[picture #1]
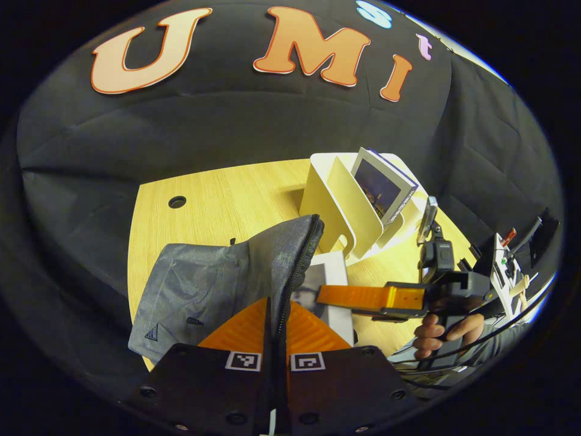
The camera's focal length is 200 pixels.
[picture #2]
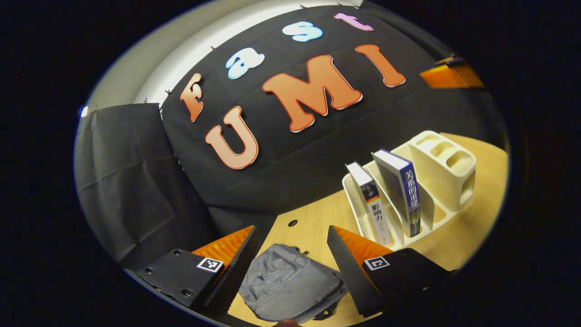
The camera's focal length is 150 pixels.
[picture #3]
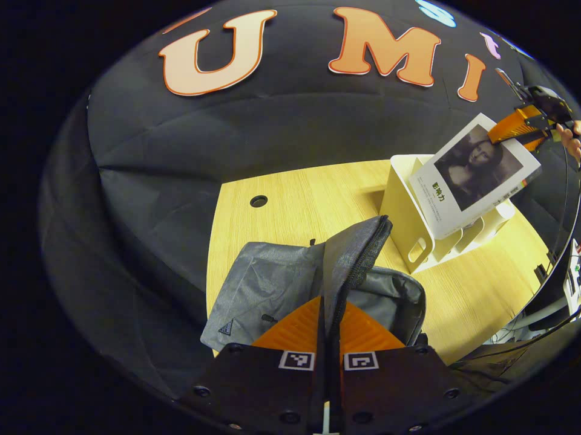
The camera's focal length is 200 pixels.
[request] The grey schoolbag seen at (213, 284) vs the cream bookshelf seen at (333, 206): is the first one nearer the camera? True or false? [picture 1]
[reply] True
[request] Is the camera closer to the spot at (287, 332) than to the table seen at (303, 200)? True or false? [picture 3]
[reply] True
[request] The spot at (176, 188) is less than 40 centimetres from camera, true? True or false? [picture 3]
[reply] False
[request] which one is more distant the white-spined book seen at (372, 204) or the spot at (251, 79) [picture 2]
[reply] Farther: the spot at (251, 79)
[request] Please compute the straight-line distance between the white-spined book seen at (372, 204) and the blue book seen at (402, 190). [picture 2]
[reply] 7.2 centimetres
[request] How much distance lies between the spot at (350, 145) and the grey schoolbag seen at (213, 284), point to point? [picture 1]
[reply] Approximately 77.7 centimetres.
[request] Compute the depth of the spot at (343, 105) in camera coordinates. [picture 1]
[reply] About 56.3 centimetres from the camera.
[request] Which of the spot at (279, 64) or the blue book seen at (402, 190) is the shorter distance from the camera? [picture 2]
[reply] I'd say the blue book seen at (402, 190).
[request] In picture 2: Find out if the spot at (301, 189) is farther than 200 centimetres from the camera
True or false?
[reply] False
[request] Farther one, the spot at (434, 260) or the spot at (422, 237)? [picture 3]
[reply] I think the spot at (434, 260).
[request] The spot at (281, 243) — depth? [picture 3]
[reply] That's 47.7 centimetres.
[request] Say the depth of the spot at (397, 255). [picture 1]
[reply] Roughly 49.8 centimetres from the viewpoint.
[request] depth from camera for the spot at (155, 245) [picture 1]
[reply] I'd say 39.5 centimetres.
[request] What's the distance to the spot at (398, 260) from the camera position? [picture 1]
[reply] The spot at (398, 260) sits about 48.3 centimetres away.
